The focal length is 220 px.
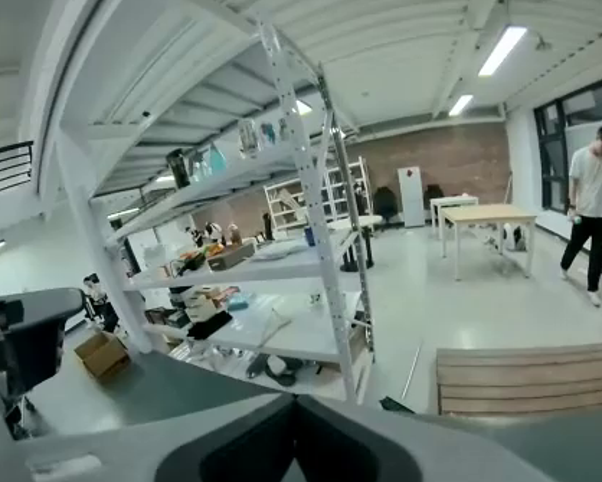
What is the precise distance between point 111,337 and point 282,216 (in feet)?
17.42

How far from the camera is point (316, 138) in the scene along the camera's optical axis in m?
5.48

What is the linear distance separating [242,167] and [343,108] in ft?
13.46

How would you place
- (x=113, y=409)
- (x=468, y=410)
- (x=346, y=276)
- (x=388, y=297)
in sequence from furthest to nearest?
(x=346, y=276) → (x=388, y=297) → (x=113, y=409) → (x=468, y=410)

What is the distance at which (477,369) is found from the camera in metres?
0.99

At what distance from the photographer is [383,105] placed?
13.493 ft

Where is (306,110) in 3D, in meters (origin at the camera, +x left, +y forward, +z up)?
(-0.076, 3.054, 1.909)

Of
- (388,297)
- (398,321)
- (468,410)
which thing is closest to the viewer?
(468,410)

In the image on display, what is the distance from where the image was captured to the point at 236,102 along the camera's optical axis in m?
1.11

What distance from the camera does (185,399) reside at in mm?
1039

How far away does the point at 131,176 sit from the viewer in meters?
1.50

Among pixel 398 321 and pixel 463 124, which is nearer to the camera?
pixel 398 321

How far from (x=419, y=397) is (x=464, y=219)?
193.0cm

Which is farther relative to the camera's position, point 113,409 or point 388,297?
point 388,297

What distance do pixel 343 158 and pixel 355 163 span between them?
503.9 centimetres

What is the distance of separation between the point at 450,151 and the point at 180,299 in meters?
6.30

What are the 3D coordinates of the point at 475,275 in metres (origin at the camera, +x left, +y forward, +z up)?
(-2.212, 2.320, -0.341)

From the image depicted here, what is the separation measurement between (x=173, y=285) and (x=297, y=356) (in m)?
0.84

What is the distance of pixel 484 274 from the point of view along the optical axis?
7.518 feet

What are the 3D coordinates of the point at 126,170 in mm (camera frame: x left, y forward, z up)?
(1225, 1318, 557)

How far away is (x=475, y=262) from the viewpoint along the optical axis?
8.764 feet

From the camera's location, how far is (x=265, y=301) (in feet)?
5.08

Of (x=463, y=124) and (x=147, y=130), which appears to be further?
(x=463, y=124)
